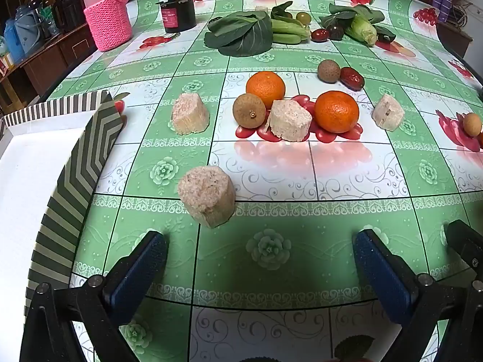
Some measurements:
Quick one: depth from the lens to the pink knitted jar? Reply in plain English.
Relative to the camera, the pink knitted jar sits at a depth of 24.6 cm.
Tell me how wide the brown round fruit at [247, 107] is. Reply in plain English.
Edge to edge, the brown round fruit at [247, 107] spans 2.2 cm.
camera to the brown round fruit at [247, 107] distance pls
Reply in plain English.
The z-distance from the camera to the brown round fruit at [247, 107] is 14.7 cm.
